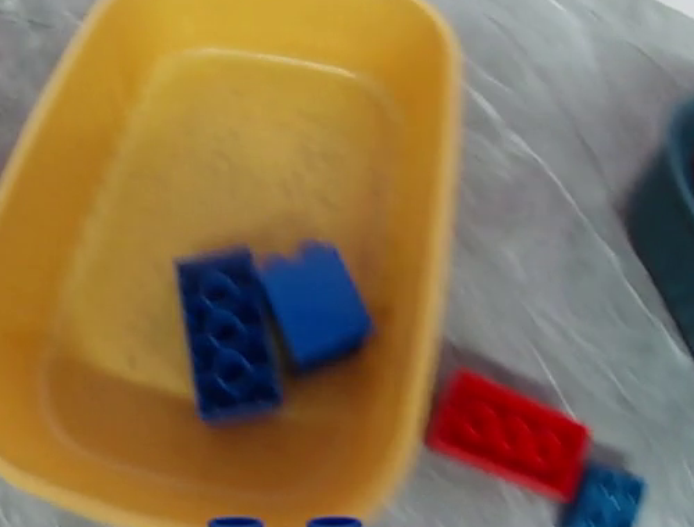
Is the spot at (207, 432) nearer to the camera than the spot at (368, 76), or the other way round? spot at (207, 432)
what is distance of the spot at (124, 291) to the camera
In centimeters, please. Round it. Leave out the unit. 24
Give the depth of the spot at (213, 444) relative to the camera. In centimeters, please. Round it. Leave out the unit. 22
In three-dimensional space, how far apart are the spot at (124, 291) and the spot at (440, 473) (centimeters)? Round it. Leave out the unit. 16
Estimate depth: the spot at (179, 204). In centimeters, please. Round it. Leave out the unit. 26
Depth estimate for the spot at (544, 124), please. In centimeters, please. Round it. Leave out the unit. 31
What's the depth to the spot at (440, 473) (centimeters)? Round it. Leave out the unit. 23
